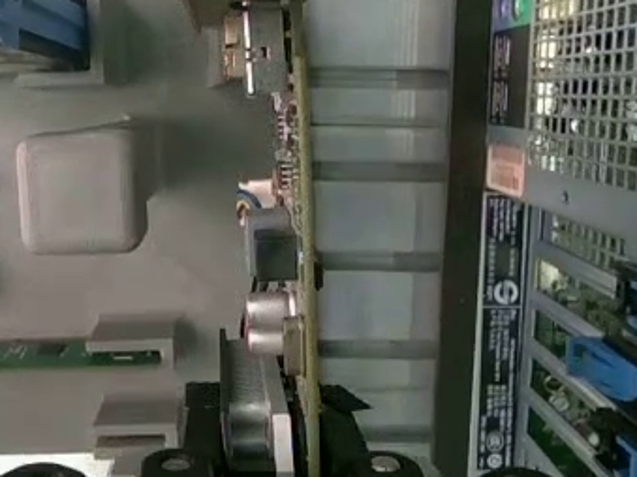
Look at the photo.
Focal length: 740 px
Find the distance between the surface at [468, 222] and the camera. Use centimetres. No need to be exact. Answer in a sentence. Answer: Seen from the camera, the surface at [468, 222] lies at a depth of 32 centimetres.
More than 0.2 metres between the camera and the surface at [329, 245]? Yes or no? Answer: Yes.
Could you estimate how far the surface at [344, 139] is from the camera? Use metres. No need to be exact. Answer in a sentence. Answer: The z-distance from the camera to the surface at [344, 139] is 0.32 metres.
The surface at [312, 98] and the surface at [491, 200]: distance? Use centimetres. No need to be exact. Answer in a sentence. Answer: In the real scene, the surface at [312, 98] and the surface at [491, 200] are separated by 9 centimetres, point to point.
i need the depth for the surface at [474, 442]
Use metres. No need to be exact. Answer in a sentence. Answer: The distance between the lens and the surface at [474, 442] is 0.33 metres.
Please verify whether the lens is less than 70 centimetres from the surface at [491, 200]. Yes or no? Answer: Yes.
